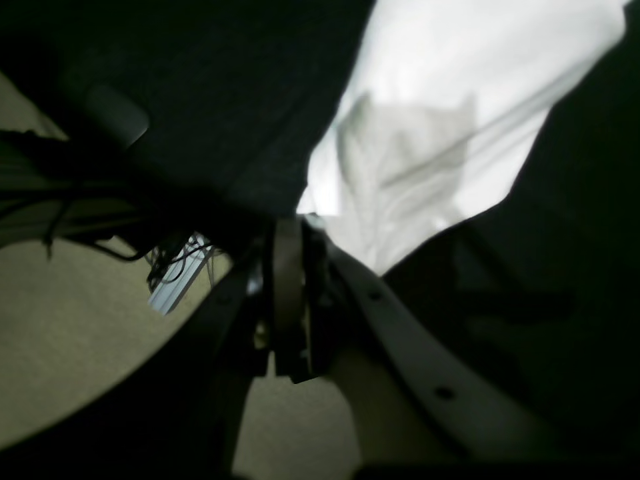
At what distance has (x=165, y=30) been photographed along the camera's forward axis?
18.3cm

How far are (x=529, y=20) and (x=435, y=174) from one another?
7.7 cm

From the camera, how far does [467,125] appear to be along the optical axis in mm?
173

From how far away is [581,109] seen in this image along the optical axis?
0.17m

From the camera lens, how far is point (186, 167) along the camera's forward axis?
195mm

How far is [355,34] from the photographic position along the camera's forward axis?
0.17 m

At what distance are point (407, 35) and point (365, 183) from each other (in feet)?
0.23

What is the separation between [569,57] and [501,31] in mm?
33

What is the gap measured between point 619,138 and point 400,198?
0.338 ft

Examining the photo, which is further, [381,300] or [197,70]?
[197,70]

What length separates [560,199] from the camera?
0.597 ft

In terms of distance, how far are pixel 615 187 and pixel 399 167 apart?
0.10 meters

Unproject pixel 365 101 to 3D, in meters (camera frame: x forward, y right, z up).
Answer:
(0.173, 0.021, 0.065)

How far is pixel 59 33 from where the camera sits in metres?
0.19

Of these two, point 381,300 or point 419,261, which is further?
point 419,261

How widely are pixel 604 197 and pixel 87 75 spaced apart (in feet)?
0.88

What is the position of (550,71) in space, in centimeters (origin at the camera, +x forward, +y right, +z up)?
(17.1, 10.4, 7.6)

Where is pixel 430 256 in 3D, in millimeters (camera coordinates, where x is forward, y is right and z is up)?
(194, 57, -8)

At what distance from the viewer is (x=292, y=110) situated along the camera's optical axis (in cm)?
18.5

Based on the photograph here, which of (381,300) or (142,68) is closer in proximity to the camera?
(381,300)

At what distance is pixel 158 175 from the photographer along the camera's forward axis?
19.7 centimetres
